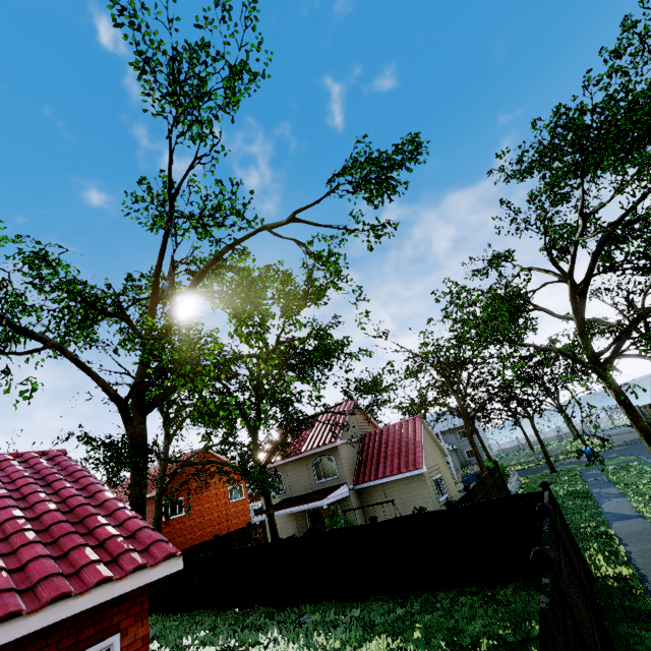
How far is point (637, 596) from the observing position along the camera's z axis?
7832 mm

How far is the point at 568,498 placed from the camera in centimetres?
1770

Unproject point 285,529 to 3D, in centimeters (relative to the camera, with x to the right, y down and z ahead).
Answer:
(-297, 1510, 2409)

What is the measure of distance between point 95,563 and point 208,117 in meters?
13.8

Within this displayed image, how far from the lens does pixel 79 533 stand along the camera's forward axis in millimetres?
6078

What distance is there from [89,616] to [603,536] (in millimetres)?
15611

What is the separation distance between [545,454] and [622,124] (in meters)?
27.1

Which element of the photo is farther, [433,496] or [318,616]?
[433,496]

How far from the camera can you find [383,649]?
839 cm

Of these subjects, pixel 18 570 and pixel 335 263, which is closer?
pixel 18 570

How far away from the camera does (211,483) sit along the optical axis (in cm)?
3172

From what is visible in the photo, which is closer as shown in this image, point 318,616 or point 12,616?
point 12,616

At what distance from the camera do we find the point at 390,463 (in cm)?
2219

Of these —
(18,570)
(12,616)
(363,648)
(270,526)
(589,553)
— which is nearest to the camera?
(12,616)

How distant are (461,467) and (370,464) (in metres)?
34.7

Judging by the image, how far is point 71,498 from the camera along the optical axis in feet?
23.3

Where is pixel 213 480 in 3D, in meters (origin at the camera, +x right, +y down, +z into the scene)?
(-11.06, 15.26, 32.03)

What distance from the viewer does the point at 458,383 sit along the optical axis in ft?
85.0

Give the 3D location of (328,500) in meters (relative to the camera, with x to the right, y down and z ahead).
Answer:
(0.16, 10.74, 19.92)

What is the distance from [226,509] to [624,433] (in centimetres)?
4868

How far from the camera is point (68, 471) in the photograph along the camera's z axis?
332 inches

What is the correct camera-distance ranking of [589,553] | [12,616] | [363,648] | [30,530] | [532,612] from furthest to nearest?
1. [589,553]
2. [363,648]
3. [532,612]
4. [30,530]
5. [12,616]

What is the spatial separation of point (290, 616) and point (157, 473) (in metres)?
25.3
